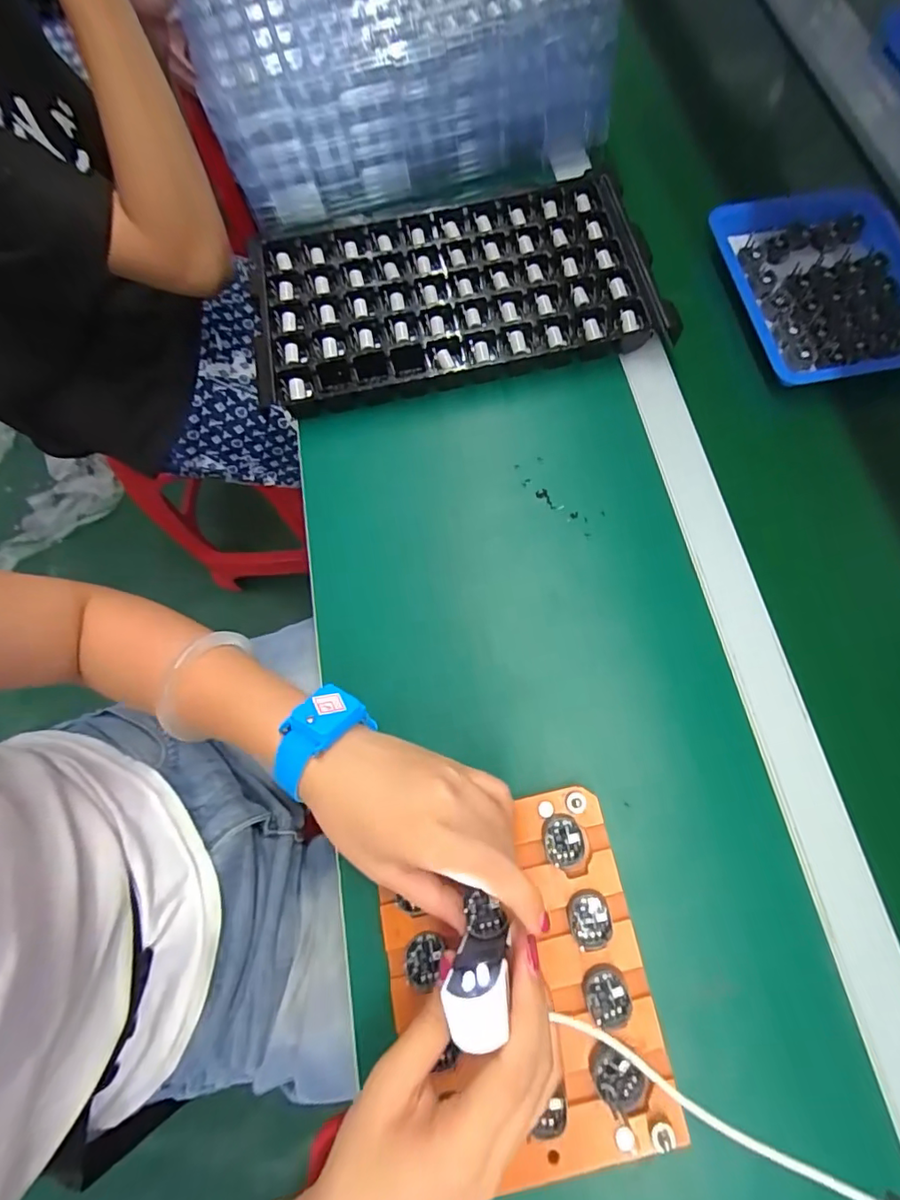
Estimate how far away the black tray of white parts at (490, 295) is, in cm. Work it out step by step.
Edge pixels: (256, 339), (643, 257)
Real size ≈ 36.4 cm
Size in the image = √((643 - 256)² + (339 - 257)²) = 396 px
Focal length ≈ 510 px
Distance = focal length × real size / size in the image = 510 × 36.4 / 396 = 46.9 cm
